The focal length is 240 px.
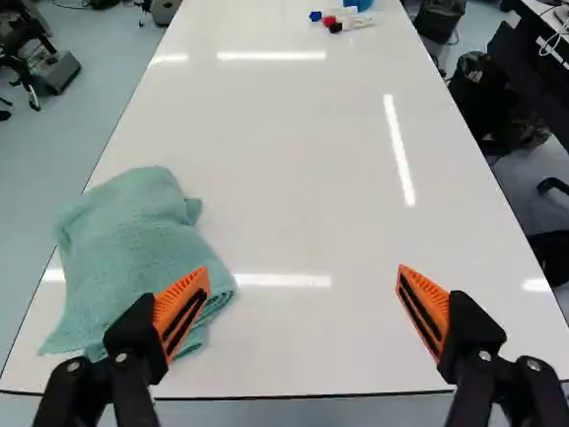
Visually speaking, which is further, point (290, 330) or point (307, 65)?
point (307, 65)

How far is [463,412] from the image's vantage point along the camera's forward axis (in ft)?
0.252

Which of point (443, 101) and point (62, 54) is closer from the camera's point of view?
point (443, 101)

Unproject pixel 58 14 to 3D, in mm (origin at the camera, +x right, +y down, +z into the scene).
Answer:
(-2471, -2182, 2645)

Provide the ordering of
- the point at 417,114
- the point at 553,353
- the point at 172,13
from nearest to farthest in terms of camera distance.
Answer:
the point at 553,353 < the point at 417,114 < the point at 172,13

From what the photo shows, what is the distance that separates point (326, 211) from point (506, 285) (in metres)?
0.223

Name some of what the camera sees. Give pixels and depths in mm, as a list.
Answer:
- towel (128, 247): 249 mm

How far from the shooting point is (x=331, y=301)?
0.253m

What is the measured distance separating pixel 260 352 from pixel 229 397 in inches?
1.84

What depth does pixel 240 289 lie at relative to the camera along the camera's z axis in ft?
0.877

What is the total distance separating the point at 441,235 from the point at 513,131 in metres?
1.559

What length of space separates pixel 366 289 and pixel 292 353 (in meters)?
0.103

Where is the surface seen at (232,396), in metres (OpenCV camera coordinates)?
(-0.048, 0.171, 0.217)

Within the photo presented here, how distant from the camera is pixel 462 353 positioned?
10.1 centimetres

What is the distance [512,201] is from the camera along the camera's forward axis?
1148 millimetres

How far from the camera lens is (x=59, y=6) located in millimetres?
2783

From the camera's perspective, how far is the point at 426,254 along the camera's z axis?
10.69 inches

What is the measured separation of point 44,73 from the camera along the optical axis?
1.691 metres
